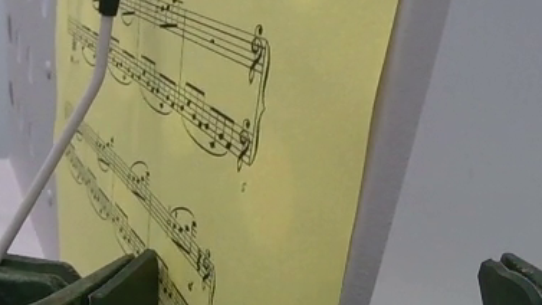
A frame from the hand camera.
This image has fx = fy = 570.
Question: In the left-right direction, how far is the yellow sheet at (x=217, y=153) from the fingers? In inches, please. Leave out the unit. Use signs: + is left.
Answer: 0.8

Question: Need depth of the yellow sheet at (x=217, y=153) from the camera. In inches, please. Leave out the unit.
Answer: 4.6

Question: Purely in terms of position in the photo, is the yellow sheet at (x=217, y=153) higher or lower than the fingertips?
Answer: higher

